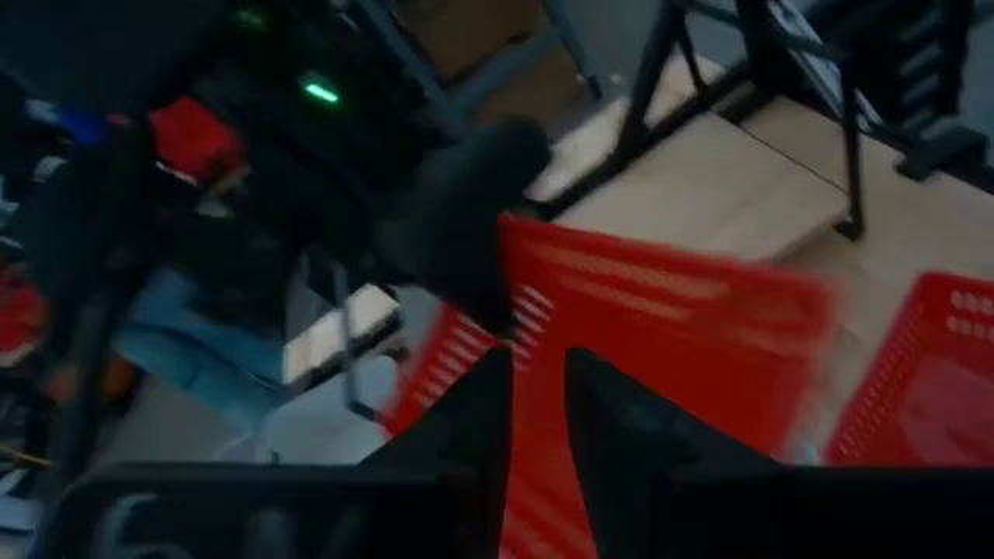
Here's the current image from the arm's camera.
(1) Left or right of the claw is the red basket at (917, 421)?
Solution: right
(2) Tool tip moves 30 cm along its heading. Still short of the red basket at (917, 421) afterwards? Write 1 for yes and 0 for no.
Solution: 0
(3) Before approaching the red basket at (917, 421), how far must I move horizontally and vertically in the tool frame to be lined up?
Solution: 26.8 cm to the right, 14.4 cm down
